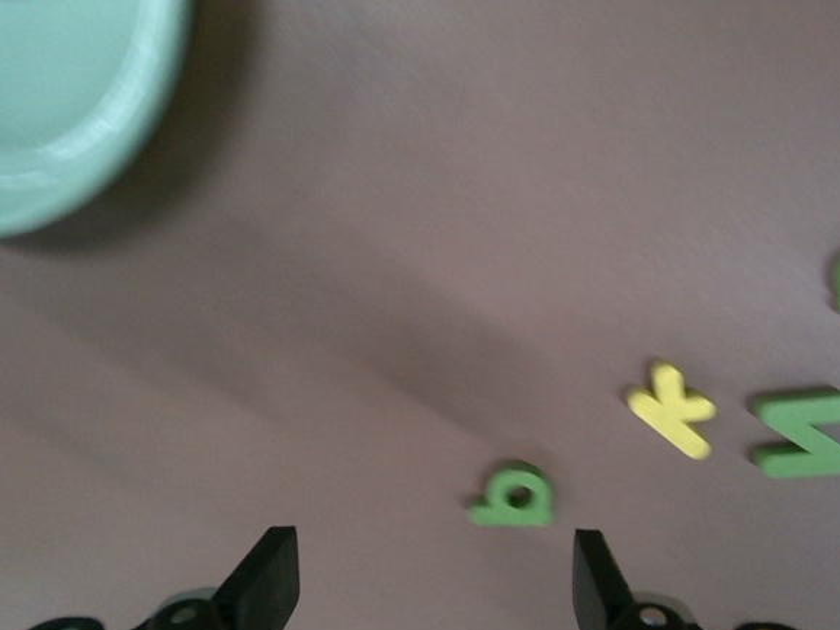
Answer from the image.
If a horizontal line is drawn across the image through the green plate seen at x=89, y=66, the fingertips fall below it.
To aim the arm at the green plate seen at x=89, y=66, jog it 126 mm left and 162 mm up.
